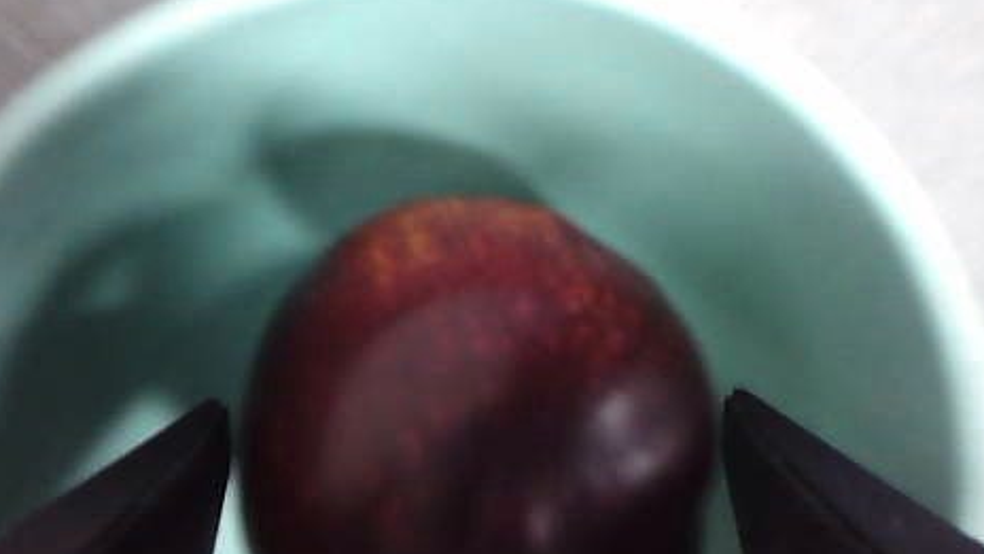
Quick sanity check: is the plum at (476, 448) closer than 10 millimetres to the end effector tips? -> Nope
